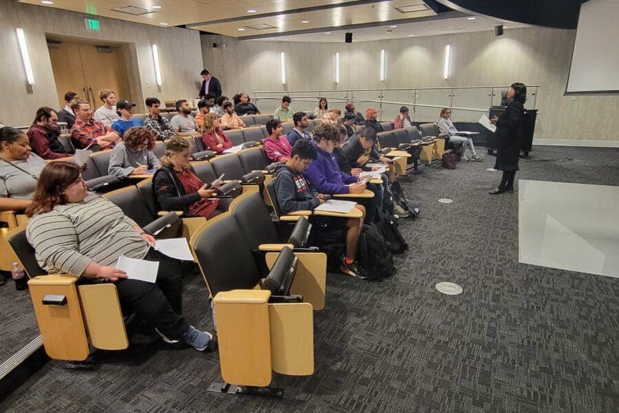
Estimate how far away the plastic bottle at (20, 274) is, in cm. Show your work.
Edges: (14, 262), (23, 290)
Real size: about 21.0 cm
Size in the image = sqrt((23 - 14)^2 + (290 - 262)^2) = 29 px
Focal length: about 360 px
Depth = focal length * real size / size in the image = 360 * 21.0 / 29 = 260.7 cm
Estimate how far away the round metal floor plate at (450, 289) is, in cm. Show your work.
Edges: (435, 288), (462, 288)
Real size: about 20.5 cm
Size in the image = 462 - 435 = 27 px
Depth = focal length * real size / size in the image = 360 * 20.5 / 27 = 273.3 cm
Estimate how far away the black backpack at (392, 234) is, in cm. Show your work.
Edges: (378, 210), (401, 253)
Real size: about 45.1 cm
Size in the image = sqrt((401 - 378)^2 + (253 - 210)^2) = 49 px
Depth = focal length * real size / size in the image = 360 * 45.1 / 49 = 331.3 cm
